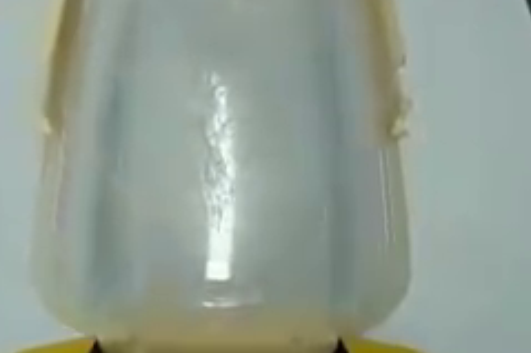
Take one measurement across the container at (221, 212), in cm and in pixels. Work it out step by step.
Physical size ≈ 15.5 cm
Edge pixels: (48, 134), (401, 128)
Size in pixels = √((401 − 48)² + (134 − 128)²) = 353 px
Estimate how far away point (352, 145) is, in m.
0.194
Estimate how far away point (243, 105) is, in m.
0.198
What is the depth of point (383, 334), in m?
0.172
